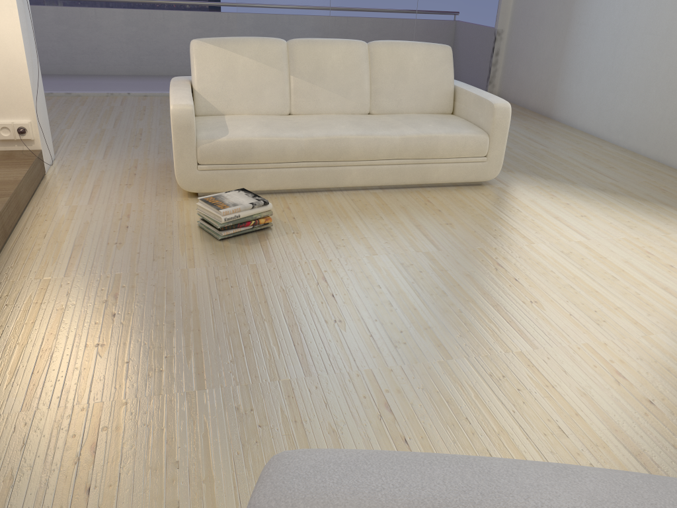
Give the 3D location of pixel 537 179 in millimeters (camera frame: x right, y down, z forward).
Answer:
(1433, -536, 4228)

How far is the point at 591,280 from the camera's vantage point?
2822mm

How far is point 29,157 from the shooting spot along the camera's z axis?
357 cm

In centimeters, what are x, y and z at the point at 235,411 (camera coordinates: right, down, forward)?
(-33, 50, 186)

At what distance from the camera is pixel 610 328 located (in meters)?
2.43

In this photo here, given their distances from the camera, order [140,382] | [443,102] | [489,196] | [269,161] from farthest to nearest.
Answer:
1. [443,102]
2. [489,196]
3. [269,161]
4. [140,382]

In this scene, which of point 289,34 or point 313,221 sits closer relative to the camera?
point 313,221

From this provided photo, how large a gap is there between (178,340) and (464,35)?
19.0 feet

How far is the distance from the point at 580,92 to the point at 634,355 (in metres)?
4.15

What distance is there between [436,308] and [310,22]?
473cm

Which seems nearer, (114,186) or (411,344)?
(411,344)

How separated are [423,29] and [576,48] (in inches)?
68.1

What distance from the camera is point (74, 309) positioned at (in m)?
2.36

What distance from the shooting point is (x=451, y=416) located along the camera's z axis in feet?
6.21

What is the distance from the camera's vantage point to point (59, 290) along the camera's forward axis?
2.49 m

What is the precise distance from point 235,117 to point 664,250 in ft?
8.79

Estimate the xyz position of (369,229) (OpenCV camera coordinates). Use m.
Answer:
(0.17, -0.13, 3.24)

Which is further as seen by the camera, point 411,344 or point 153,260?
point 153,260

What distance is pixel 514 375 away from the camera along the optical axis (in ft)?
6.91

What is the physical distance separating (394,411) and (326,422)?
0.23m

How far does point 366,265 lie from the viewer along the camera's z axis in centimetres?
284

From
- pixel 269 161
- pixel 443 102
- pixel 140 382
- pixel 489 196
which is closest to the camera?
pixel 140 382

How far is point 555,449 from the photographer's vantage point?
1.78 meters
